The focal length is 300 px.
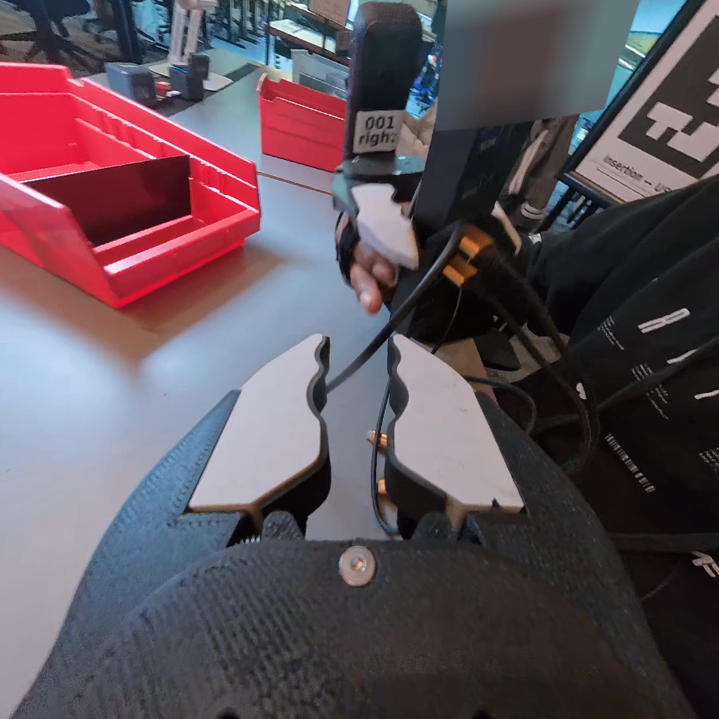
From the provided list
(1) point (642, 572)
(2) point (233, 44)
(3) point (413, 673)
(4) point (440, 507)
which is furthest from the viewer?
(2) point (233, 44)

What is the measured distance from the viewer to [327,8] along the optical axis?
173.7 centimetres

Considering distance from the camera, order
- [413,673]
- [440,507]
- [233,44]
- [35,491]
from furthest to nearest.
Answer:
1. [233,44]
2. [35,491]
3. [440,507]
4. [413,673]

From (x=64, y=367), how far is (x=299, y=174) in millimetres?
559

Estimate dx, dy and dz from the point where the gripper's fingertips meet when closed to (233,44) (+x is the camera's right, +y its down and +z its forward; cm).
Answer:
(-186.5, -464.8, 430.8)

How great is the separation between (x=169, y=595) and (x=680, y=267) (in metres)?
0.406

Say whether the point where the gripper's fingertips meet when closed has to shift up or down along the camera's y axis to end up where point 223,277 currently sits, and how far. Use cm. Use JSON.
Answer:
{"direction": "up", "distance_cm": 9.0}

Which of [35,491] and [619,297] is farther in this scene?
[619,297]

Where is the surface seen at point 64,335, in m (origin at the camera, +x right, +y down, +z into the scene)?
(-0.254, -0.020, 0.260)

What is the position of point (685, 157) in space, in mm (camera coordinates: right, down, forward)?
(518, -321, 480)

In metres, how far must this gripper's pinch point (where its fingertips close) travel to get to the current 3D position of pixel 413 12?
0.210

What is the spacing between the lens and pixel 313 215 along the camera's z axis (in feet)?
1.744

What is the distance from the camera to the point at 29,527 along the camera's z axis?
17.7 cm

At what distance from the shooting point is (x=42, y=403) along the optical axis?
0.726ft

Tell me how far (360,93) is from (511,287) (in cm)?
30.6

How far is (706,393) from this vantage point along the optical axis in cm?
22.7

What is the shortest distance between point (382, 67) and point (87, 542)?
352 mm

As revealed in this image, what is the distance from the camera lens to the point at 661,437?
9.52 inches

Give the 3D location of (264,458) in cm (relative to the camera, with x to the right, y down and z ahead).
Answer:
(-2.3, 2.4, 7.2)

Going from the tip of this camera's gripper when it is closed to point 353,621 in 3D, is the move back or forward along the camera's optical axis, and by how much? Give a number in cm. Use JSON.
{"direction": "back", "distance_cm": 10.1}

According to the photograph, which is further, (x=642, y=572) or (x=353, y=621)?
(x=642, y=572)

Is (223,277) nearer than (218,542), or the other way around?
(218,542)

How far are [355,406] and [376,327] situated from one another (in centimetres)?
12.6

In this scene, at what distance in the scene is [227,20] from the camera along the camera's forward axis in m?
4.407

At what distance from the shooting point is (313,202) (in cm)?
56.6

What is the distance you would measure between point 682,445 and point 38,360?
506 millimetres

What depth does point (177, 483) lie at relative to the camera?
2.61 inches
